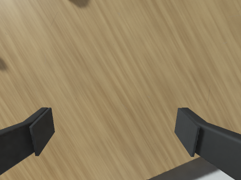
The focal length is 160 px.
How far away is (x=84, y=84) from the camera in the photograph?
0.196 meters

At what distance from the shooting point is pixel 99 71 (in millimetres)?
194

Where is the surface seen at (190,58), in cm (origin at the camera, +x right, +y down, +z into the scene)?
(7.6, -3.4, 18.4)

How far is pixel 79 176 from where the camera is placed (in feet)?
0.676

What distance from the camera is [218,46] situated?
18.1 centimetres

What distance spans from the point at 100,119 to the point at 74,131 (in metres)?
0.038

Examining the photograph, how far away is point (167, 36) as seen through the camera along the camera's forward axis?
0.185 metres

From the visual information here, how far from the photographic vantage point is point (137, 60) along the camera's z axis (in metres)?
0.189

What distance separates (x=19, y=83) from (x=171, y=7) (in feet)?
0.659

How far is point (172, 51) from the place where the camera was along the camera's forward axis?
0.608 feet

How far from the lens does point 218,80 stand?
0.183m

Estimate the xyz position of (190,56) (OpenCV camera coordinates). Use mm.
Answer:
(75, -35, 184)

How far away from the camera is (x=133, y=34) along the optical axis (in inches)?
7.39

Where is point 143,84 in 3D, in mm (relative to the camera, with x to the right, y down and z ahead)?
(26, -6, 190)
